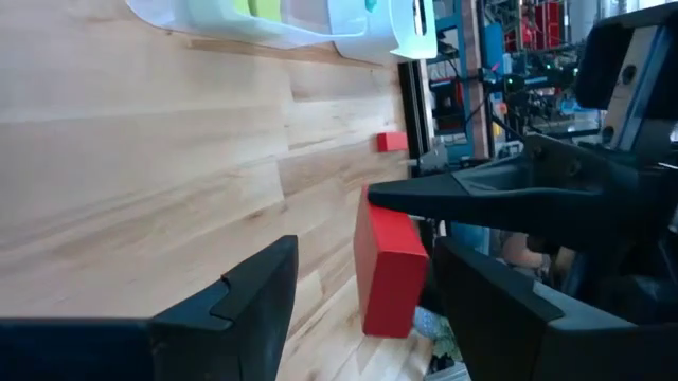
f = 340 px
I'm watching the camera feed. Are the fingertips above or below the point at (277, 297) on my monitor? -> above
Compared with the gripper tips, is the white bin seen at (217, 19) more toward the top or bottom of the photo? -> top
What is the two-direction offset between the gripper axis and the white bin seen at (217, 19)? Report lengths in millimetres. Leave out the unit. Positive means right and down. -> [-95, -87]
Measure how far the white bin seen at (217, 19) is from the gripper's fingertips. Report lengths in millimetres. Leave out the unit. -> 206
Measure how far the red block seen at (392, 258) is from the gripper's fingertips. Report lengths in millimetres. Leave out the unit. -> 7
